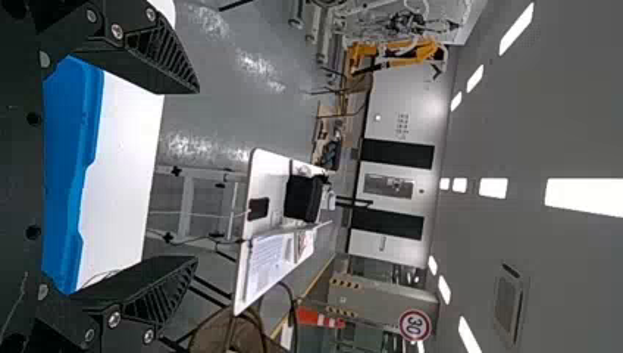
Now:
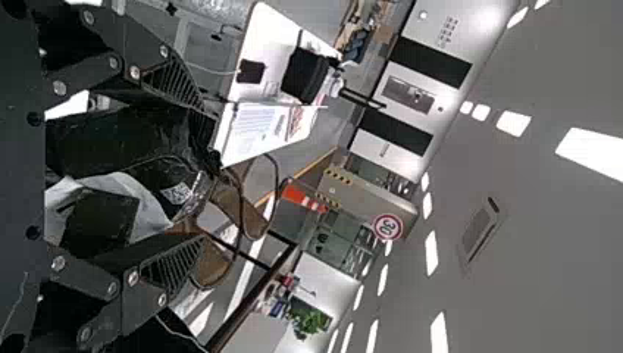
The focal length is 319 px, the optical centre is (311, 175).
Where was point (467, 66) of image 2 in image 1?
[431, 149]
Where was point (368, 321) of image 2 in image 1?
out of view
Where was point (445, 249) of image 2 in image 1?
[483, 332]
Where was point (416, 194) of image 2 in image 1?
[428, 280]
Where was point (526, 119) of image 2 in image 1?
[504, 181]
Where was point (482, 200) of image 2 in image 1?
[498, 269]
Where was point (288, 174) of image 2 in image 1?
[296, 295]
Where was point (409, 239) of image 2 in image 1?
[439, 332]
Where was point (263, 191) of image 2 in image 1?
[276, 321]
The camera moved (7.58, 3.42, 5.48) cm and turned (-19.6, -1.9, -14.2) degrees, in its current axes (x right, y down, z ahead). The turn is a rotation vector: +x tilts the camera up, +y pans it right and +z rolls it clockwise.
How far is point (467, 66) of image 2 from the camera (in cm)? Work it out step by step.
Match in image 1: (431, 149)
Lens distortion: small
With the camera's turn undone = (431, 149) rotated by (19.6, 1.9, 14.2) degrees = (470, 67)
Shift in x = 470 - 467 = 3 px, too small to triangulate
Depth by eye ~ 875.3 cm
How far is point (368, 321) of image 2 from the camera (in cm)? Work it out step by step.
Match in image 1: out of view, so can't triangulate
Depth by eye ~ 698.0 cm
